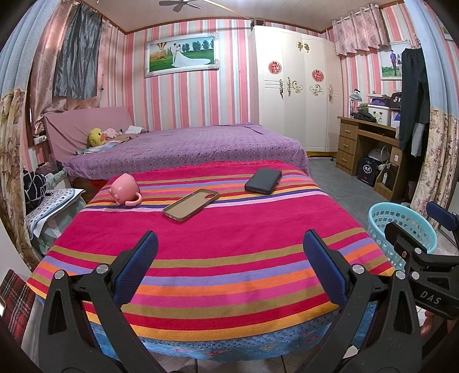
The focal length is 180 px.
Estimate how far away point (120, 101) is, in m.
2.542
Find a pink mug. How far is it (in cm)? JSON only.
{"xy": [125, 189], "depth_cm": 42.1}
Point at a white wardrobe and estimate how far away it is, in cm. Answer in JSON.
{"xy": [298, 89], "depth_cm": 232.0}
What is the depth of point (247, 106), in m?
2.953
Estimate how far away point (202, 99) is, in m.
2.842
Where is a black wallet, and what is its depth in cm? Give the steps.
Pixel: (263, 181)
Opposite edges: (249, 178), (278, 183)
Span in pixels = √((278 - 249)² + (183 - 178)²) = 29 px
Real span ≈ 8.6 cm
Depth = focal length · real span / span in pixels = 180 · 8.6 / 29 = 53.4 cm
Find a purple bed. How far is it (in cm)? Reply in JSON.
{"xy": [186, 149], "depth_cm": 120.7}
